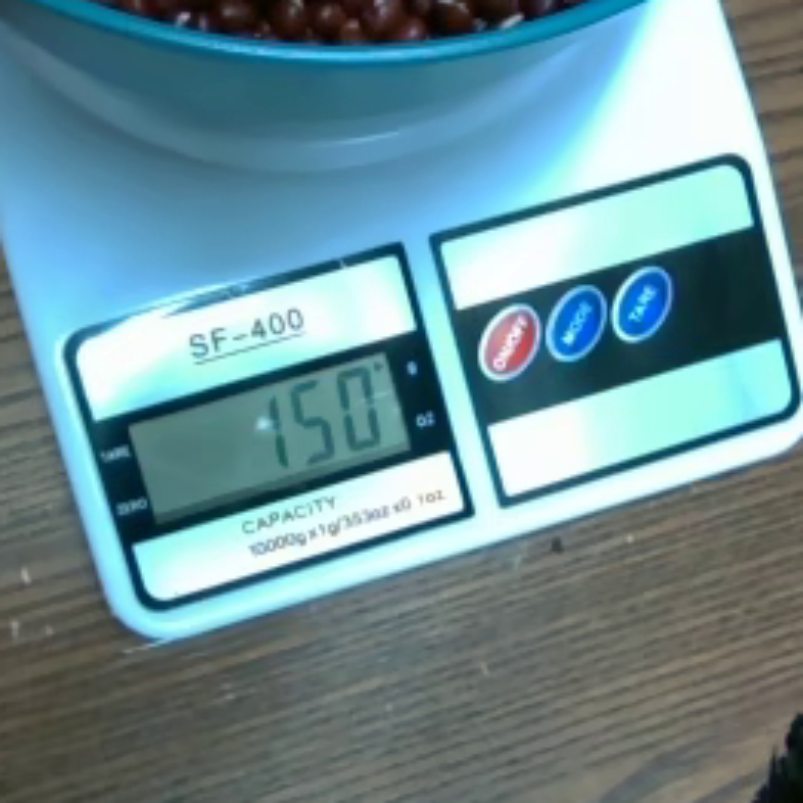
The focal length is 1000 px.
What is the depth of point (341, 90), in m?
0.13
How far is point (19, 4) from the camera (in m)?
0.11
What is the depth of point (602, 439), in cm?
20.2
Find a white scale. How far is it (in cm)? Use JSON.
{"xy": [393, 357], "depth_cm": 19.6}
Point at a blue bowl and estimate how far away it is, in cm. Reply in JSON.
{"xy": [445, 72], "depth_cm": 12.4}
